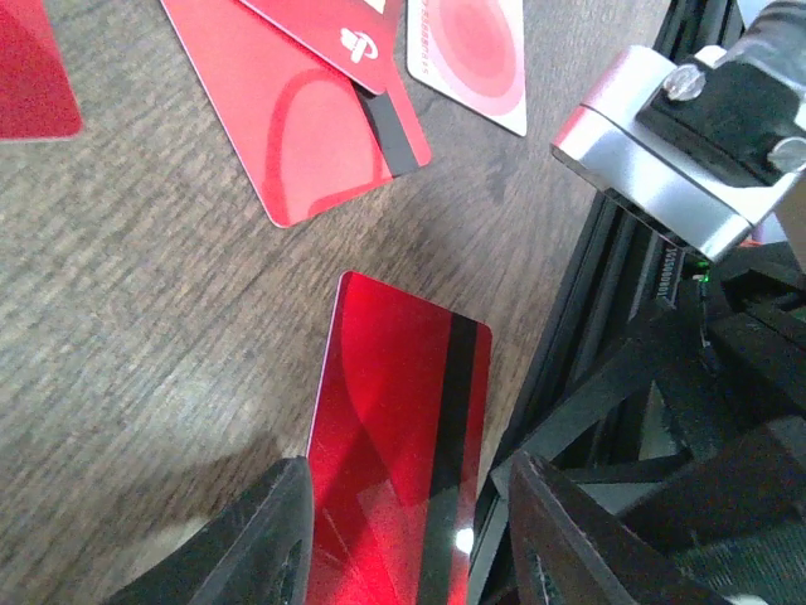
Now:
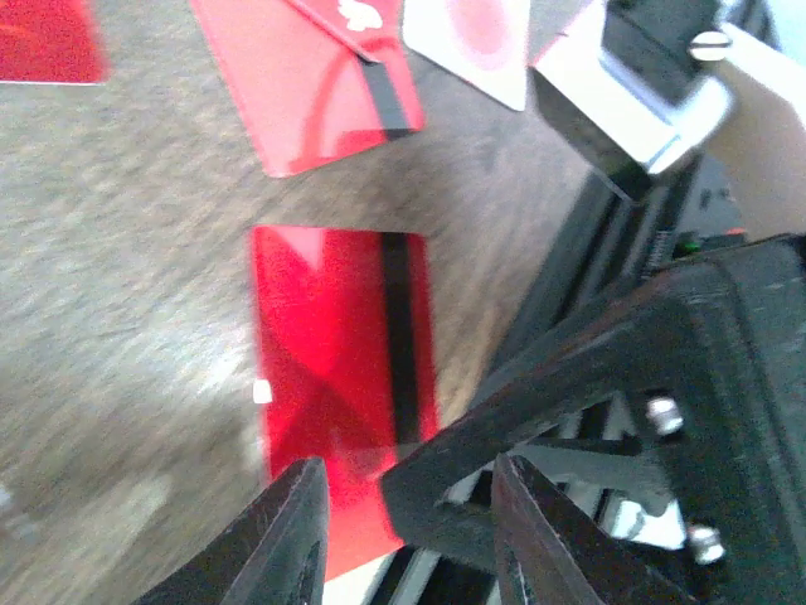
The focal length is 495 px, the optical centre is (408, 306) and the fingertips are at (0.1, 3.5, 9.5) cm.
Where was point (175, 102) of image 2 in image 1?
[161, 152]
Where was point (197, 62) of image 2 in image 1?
[183, 105]
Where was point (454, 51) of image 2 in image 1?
[456, 78]
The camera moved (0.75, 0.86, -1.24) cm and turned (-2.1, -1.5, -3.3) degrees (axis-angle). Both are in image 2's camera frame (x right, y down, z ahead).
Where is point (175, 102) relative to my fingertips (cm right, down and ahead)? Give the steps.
In image 1: (161, 152)
Lens distortion: small
Corrected for the turn = (161, 152) rotated by (2.1, 1.5, 3.3) degrees = (184, 120)
Shift in y = 120 - 102 = 18 px
Pixels from centre = 120 - 306 = -186 px
Depth = (focal length * move down - pixels from centre * move ahead) / shift = (495 * 0.86 - (-186) * (-1.24)) / 18 = (425.7 - 230.64) / 18 = 195.06 / 18 = 10.8 cm
Right of the camera = (x - centre x) * depth / focal length = (175 - 408) * 10.8 / 495 = -5.1 cm
Down from the camera = (y - centre y) * depth / focal length = (102 - 306) * 10.8 / 495 = -4.5 cm
From the fingertips = (right, down, depth) - fingertips = (-5.1, -4.5, 10.8) - (0.1, 3.5, 9.5) = (-5.2, -8.0, 1.3) cm
Between the fingers? no
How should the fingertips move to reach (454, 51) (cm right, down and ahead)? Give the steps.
In image 1: (456, 78)
Lens distortion: small
Corrected for the turn = (456, 78) rotated by (2.1, 1.5, 3.3) degrees = (484, 58)
Shift in x = 484 - 454 = 30 px
Pixels from centre = 484 - 408 = 76 px
Depth = (focal length * move right - pixels from centre * move ahead) / shift = (495 * 0.75 - 76 * (-1.24)) / 30 = (371.25 - (-94.24)) / 30 = 465.49 / 30 = 15.5 cm
Right of the camera = (x - centre x) * depth / focal length = (454 - 408) * 15.5 / 495 = 1.4 cm
Down from the camera = (y - centre y) * depth / focal length = (51 - 306) * 15.5 / 495 = -8.0 cm
From the fingertips = (right, down, depth) - fingertips = (1.4, -8.0, 15.5) - (0.1, 3.5, 9.5) = (1.3, -11.5, 6.0) cm
Between the fingers? no
